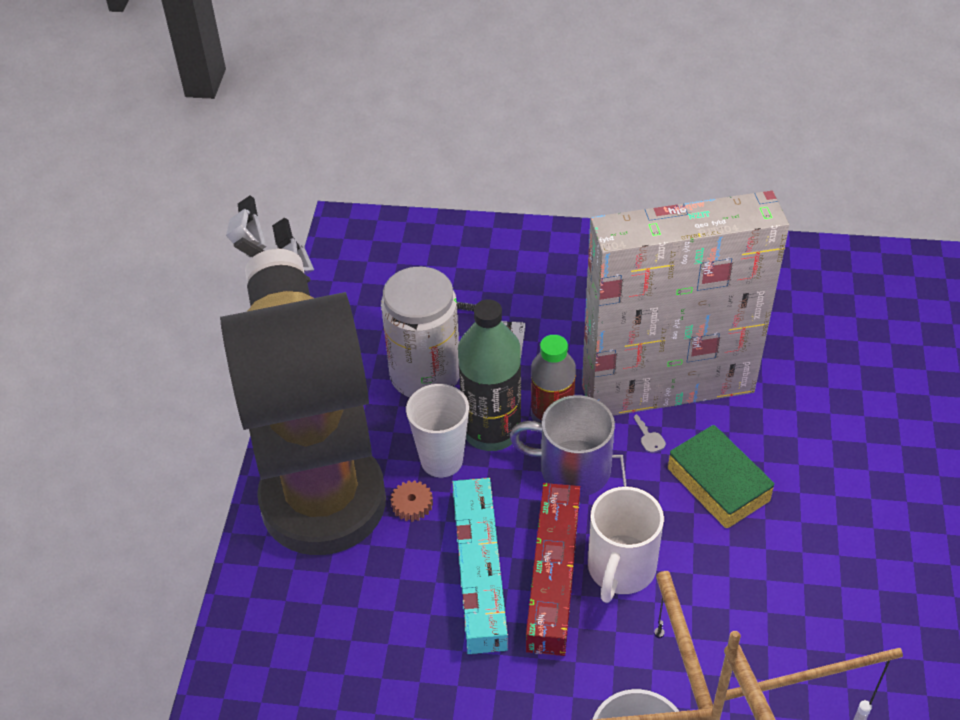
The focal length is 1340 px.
The jar @ column 420, row 329 has a depth from the camera of 151 centimetres.
From the viewpoint of this photo, the box @ column 680, row 301 is 145 centimetres away.
Of pixel column 255, row 96 and pixel column 575, row 474, the camera is closer to pixel column 575, row 474.
Pixel column 489, row 479 has a depth from the camera of 149 centimetres.
